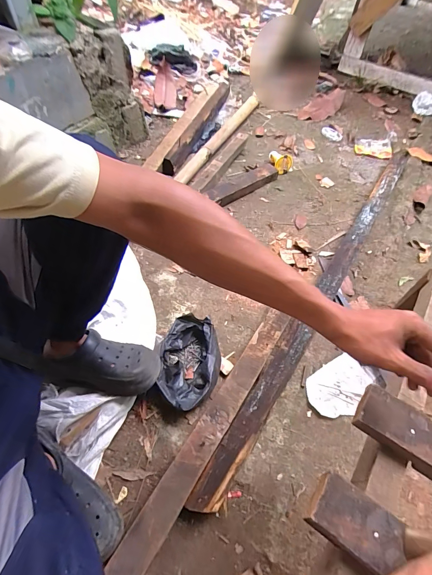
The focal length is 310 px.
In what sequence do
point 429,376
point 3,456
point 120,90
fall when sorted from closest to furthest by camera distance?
point 429,376
point 3,456
point 120,90

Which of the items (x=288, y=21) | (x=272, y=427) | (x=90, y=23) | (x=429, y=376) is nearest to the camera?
(x=429, y=376)

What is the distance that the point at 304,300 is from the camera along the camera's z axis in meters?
0.34

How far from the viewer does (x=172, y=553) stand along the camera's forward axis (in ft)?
1.85

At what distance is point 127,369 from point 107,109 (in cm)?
95.2

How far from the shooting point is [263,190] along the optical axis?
1.17m

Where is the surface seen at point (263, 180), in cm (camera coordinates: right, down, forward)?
(18.2, -40.9, 119.4)

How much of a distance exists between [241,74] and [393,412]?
5.835ft

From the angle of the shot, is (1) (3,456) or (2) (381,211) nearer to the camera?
(1) (3,456)

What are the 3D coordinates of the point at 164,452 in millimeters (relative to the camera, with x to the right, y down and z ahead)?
(-107, 346, 655)

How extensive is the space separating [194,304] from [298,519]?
20.58 inches

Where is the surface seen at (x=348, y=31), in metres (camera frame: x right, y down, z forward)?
(0.713, -1.378, 1.683)

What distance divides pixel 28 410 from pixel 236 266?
0.35m

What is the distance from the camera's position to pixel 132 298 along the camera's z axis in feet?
2.67

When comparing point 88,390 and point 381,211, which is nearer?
point 88,390

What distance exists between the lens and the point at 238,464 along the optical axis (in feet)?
2.01

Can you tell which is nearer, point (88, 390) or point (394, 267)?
point (88, 390)

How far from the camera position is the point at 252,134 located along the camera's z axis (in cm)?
141.2

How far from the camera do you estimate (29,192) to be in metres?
0.23

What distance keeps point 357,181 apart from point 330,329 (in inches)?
44.71

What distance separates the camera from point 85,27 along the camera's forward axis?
0.96 metres

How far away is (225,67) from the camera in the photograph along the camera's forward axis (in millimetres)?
1664

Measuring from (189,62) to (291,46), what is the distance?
1112mm
